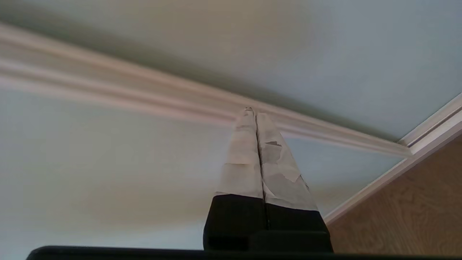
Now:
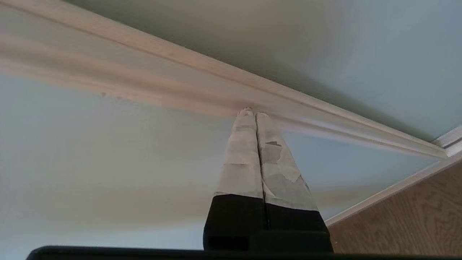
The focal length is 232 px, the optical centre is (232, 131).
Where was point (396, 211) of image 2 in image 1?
[377, 208]
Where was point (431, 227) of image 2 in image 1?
[408, 219]
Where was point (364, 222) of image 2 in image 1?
[351, 222]
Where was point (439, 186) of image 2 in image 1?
[411, 181]
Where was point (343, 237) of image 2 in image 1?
[333, 238]
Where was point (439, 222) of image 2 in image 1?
[414, 215]
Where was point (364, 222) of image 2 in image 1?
[350, 222]
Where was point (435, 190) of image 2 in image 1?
[408, 185]
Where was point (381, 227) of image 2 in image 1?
[366, 224]
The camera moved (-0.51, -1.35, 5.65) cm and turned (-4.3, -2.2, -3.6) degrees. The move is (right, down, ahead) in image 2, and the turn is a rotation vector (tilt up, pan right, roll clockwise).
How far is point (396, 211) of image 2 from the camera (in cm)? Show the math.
In image 1: (377, 208)
Lens distortion: small
Without the rotation = (377, 208) rotated by (4.3, 2.2, 3.6) degrees = (381, 200)
Disparity in x = 381 − 396 = -15 px
Pixels from centre = 381 − 232 = 149 px
Depth = (focal length × move right − pixels from centre × move ahead) ÷ disparity = (232 × (-0.51) − 149 × 5.65) ÷ (-15) = (-118.32 − 841.85) ÷ (-15) = -960.17 ÷ (-15) = 64.0 cm
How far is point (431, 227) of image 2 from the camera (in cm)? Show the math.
In image 1: (408, 219)
Lens distortion: small
Without the rotation = (408, 219) rotated by (4.3, 2.2, 3.6) degrees = (412, 213)
Disparity in x = 412 − 431 = -19 px
Pixels from centre = 412 − 232 = 180 px
Depth = (focal length × move right − pixels from centre × move ahead) ÷ disparity = (232 × (-0.51) − 180 × 5.65) ÷ (-19) = (-118.32 − 1017) ÷ (-19) = -1135.32 ÷ (-19) = 59.8 cm
